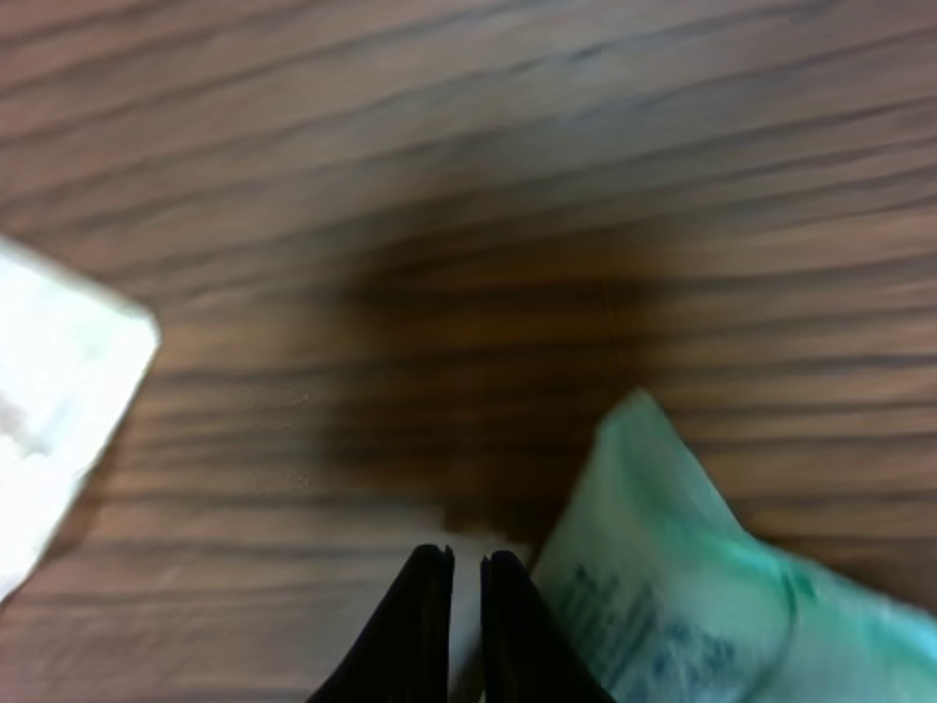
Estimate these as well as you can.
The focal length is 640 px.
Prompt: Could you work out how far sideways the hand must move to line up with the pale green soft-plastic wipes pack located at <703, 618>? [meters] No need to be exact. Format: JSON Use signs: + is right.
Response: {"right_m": 0.04}

